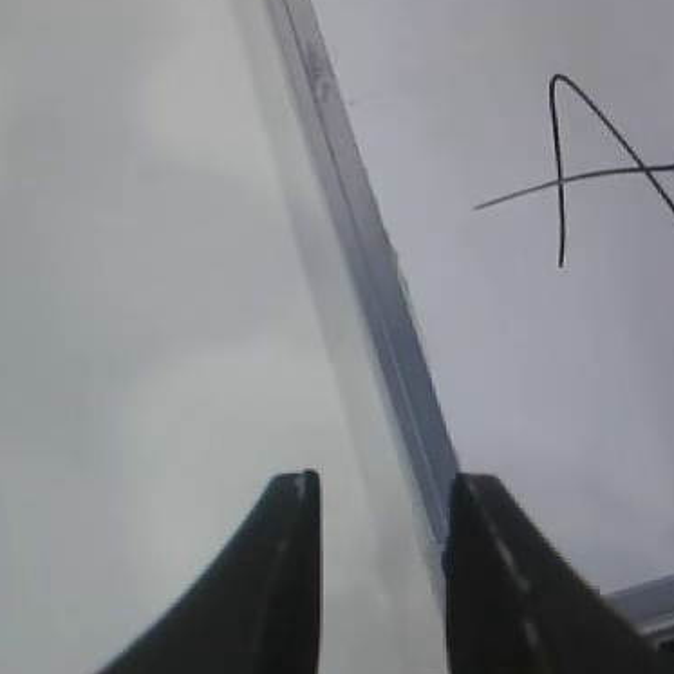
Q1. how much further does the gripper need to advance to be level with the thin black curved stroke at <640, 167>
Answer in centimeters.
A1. approx. 26.5 centimeters

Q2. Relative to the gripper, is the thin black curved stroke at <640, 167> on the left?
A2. no

